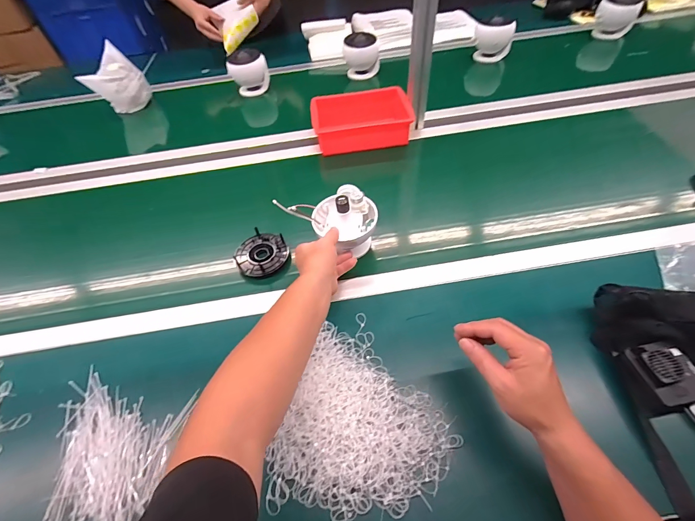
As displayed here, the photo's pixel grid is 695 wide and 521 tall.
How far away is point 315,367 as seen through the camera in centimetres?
46.4

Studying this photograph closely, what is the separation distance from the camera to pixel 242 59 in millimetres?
1000

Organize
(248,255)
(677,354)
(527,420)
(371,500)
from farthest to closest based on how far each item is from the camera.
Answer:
1. (248,255)
2. (677,354)
3. (371,500)
4. (527,420)

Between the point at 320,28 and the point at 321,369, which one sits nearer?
the point at 321,369

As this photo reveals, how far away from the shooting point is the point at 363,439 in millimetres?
415

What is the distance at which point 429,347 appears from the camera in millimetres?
530

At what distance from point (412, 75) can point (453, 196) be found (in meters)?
0.370

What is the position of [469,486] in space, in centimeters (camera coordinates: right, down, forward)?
(15.7, 29.0, 41.9)

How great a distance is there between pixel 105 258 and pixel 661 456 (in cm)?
173.2

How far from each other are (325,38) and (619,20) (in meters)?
0.959

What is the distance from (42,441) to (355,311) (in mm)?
490

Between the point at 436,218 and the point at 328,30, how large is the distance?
2.650 feet

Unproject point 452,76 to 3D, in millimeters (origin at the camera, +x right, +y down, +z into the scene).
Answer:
(379, -667, 1184)

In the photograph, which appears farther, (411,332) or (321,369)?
(411,332)

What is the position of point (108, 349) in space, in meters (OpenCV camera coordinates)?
(-0.394, 0.147, 0.539)

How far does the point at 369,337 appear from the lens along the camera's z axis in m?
0.523

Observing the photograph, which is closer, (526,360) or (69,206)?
(526,360)

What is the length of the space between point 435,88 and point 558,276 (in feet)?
3.122

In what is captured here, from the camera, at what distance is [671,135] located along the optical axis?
0.798 m

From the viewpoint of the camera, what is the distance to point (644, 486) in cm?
39.5

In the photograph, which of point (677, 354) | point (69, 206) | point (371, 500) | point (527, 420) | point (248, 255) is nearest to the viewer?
point (527, 420)

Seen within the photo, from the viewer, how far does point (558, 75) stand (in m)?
1.224

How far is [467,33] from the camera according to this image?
118.2cm
